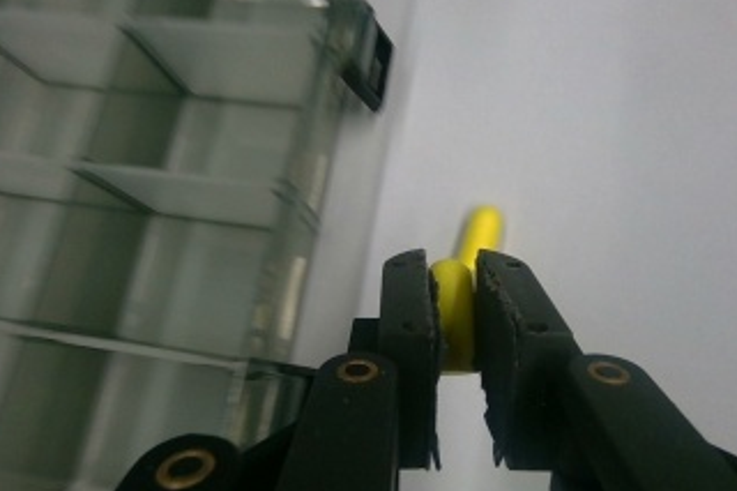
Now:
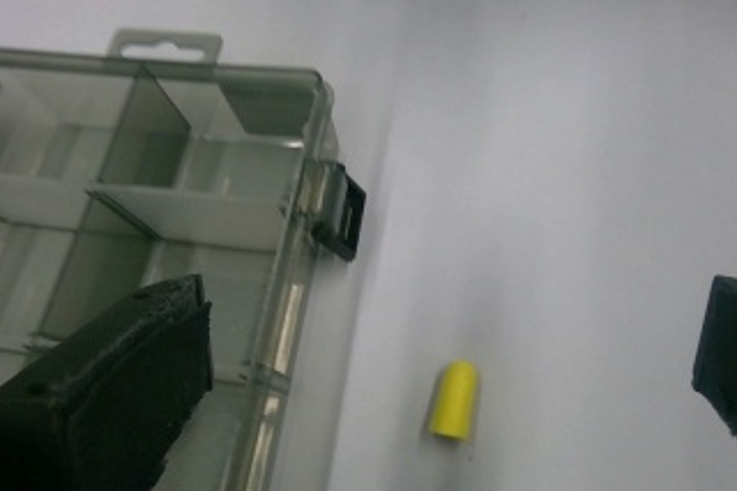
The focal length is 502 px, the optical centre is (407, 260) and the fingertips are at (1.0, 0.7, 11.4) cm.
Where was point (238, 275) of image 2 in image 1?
[265, 141]
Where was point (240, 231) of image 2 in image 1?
[270, 79]
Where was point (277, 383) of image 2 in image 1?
[308, 216]
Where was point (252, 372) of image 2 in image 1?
[285, 190]
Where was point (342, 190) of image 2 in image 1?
[371, 34]
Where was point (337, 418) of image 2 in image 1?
[364, 262]
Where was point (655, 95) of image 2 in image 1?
out of view
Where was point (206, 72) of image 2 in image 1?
out of view
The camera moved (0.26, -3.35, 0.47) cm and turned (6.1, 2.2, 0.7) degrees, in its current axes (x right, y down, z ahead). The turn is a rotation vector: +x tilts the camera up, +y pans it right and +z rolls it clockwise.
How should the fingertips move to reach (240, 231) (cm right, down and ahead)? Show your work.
In image 1: (270, 79)
Lens distortion: small
With the camera's turn undone = (270, 79) rotated by (-6.1, -2.2, -0.7) degrees = (252, 137)
Shift in y = 137 - 231 = -94 px
Pixels from centre = 137 - 260 = -123 px
Depth = (focal length * move down - pixels from centre * move ahead) / shift = (502 * (-3.35) - (-123) * 0.47) / (-94) = (-1681.7 - (-57.81)) / (-94) = -1623.89 / (-94) = 17.3 cm
Right of the camera = (x - centre x) * depth / focal length = (240 - 407) * 17.3 / 502 = -5.8 cm
Down from the camera = (y - centre y) * depth / focal length = (231 - 260) * 17.3 / 502 = -1.0 cm
Offset = (right, down, depth) - fingertips = (-5.8, -1.0, 17.3) - (1.0, 0.7, 11.4) = (-6.8, -1.7, 5.9) cm
Between the fingers? no
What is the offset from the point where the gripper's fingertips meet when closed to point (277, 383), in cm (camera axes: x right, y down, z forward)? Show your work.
In image 1: (308, 216)
Lens distortion: small
With the camera's turn undone = (308, 216) rotated by (-6.1, -2.2, -0.7) degrees = (288, 271)
Shift in y = 271 - 383 = -112 px
Pixels from centre = 271 - 260 = 11 px
Depth = (focal length * move down - pixels from centre * move ahead) / shift = (502 * (-3.35) - 11 * 0.47) / (-112) = (-1681.7 - 5.17) / (-112) = -1686.87 / (-112) = 15.1 cm
Right of the camera = (x - centre x) * depth / focal length = (277 - 407) * 15.1 / 502 = -3.9 cm
Down from the camera = (y - centre y) * depth / focal length = (383 - 260) * 15.1 / 502 = 3.7 cm
Offset = (right, down, depth) - fingertips = (-3.9, 3.7, 15.1) - (1.0, 0.7, 11.4) = (-4.9, 3.0, 3.7) cm
Between the fingers? no
